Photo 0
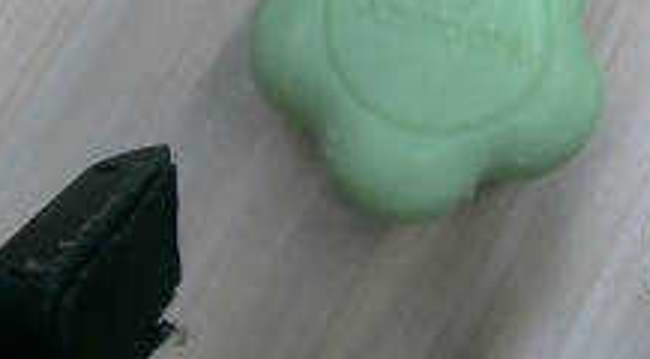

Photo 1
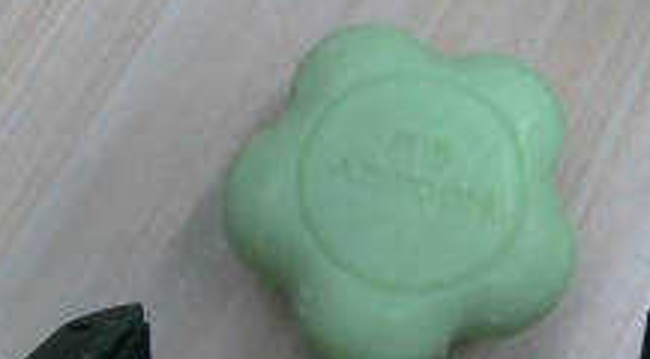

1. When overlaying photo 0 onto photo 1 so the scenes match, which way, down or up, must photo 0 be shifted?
down
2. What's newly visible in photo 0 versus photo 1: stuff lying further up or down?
down
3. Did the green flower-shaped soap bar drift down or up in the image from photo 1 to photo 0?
up
